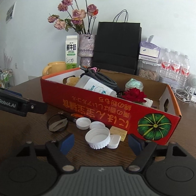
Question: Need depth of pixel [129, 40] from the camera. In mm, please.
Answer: About 523 mm

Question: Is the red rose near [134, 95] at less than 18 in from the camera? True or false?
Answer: True

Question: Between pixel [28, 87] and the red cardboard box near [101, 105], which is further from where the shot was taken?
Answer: Pixel [28, 87]

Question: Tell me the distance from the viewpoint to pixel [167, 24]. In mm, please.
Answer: About 466 mm

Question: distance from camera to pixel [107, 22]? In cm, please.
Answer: About 54.9 cm

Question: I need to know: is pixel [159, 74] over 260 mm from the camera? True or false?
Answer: True

